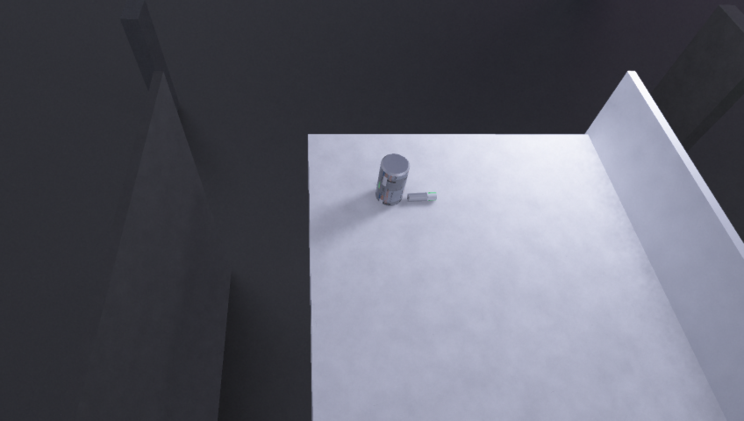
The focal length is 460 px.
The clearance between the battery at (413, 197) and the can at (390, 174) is 0.4 inches.
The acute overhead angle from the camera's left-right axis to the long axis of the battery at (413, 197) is 8°.
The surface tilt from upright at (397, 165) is 90°.
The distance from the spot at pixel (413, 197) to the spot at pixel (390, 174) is 4.8 inches.
